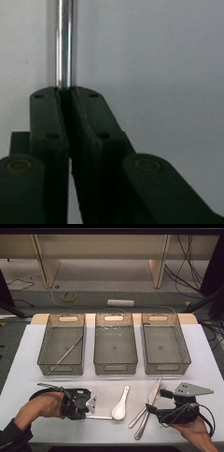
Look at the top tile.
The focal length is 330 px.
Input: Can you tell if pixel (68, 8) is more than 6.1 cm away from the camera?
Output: Yes
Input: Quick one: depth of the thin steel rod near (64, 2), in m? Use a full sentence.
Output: The thin steel rod near (64, 2) lies at roughly 0.10 m from the camera.
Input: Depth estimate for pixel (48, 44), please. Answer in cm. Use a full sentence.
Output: Pixel (48, 44) lies at roughly 10 cm from the camera.
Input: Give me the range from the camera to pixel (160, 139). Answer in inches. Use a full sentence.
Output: The distance from the camera to pixel (160, 139) is 5 in.
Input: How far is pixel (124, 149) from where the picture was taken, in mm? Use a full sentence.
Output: The depth of pixel (124, 149) is 76 mm.
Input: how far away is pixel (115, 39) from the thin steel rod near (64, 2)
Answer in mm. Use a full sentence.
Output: The direct distance between the thin steel rod near (64, 2) and pixel (115, 39) works out to 21 mm.
